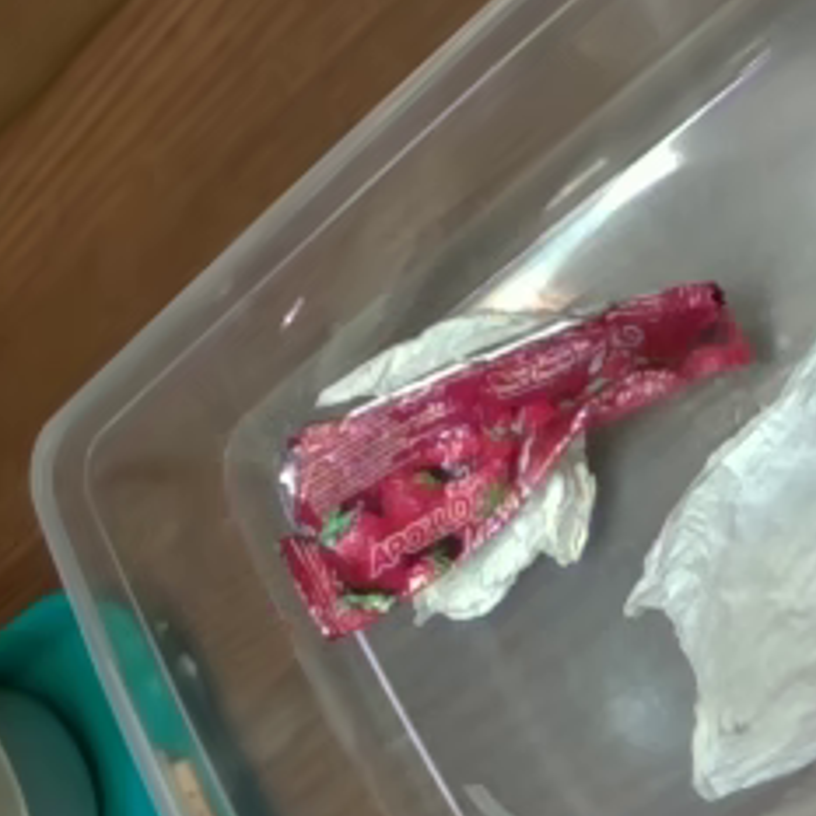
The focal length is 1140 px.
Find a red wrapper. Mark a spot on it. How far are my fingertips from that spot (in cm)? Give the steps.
Where the fingertips would meet: at (365, 777), depth ≈ 9.5 cm
Red wrapper: at (415, 474), depth ≈ 31.5 cm
Forward = object depth − fingertip depth = 31.5 − 9.5 = 22.0 cm
Right of the fingertips ≈ 1.3 cm
Down from the fingertips ≈ -0.3 cm
Straight-line distance = √(forward² + right² + down²) = √(22.0² + 1.3² + (-0.3)²) = 22.0 cm
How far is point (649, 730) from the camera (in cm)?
32.1
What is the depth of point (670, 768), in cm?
31.7
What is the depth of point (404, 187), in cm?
29.6
